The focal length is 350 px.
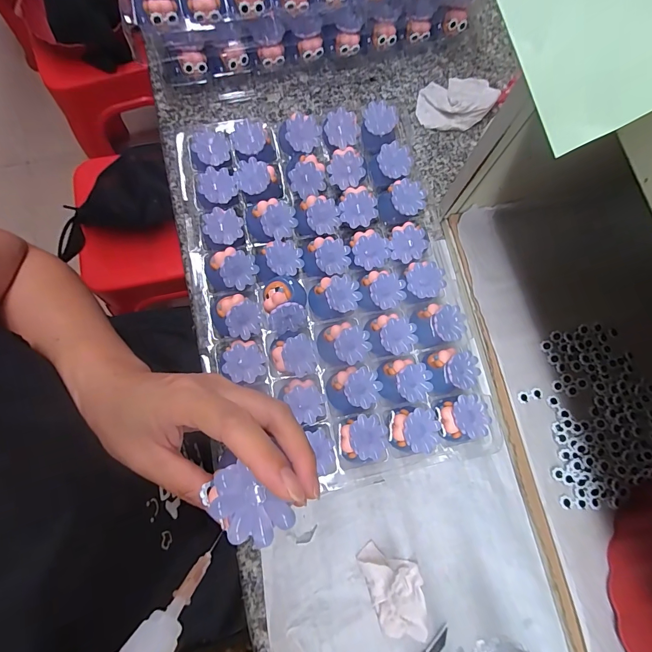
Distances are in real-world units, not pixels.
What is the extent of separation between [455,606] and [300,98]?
581 millimetres

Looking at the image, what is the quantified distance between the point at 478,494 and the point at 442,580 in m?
0.08

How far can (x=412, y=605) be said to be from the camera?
315 mm

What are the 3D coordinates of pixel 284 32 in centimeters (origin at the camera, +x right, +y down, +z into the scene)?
(-4.8, -33.8, 40.8)

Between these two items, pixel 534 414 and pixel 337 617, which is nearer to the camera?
pixel 337 617

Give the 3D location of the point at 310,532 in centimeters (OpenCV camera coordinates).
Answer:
(-1.5, 19.1, 32.9)

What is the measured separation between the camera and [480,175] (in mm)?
329

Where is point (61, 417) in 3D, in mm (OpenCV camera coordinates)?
(-145, 50, 195)

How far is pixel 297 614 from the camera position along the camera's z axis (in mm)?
309

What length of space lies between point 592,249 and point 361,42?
14.76 inches

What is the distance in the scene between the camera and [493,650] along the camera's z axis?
0.22m

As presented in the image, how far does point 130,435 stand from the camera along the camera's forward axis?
172 mm

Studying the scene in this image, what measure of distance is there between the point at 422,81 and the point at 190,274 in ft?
1.31

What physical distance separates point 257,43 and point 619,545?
0.64 metres

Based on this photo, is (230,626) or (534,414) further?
(230,626)

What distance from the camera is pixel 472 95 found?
445 millimetres

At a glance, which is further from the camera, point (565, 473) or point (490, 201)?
point (490, 201)

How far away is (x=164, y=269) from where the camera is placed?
66.4 cm

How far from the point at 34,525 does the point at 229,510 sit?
10.7 cm

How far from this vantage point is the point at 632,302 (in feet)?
1.27

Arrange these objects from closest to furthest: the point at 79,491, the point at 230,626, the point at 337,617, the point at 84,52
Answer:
the point at 79,491 → the point at 337,617 → the point at 230,626 → the point at 84,52

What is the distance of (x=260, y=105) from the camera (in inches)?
17.42

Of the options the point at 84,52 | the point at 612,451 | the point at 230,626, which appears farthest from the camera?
the point at 84,52
